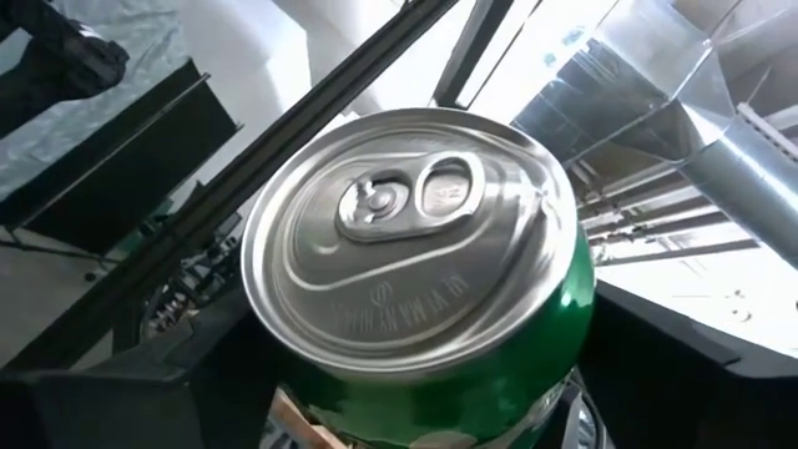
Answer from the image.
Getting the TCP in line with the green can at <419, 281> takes 0.6 centimetres to the left and 2.1 centimetres up.
